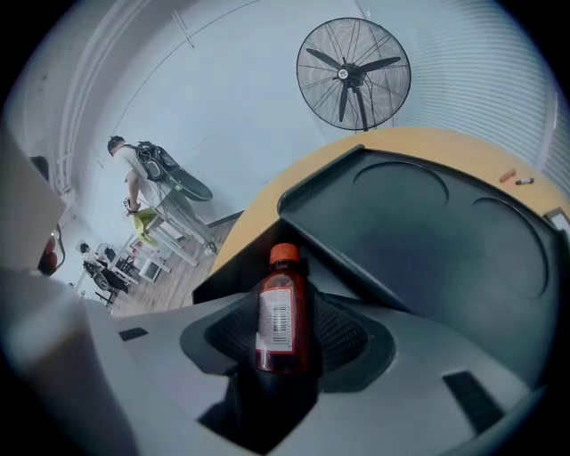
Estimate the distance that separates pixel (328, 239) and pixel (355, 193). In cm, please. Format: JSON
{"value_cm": 5}

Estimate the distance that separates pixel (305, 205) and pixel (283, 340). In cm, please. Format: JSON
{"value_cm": 10}

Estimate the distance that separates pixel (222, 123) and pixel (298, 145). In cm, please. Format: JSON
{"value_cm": 78}

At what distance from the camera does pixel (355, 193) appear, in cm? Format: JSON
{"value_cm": 10}

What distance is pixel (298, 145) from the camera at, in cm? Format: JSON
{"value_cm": 120}

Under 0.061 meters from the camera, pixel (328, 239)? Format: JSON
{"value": false}

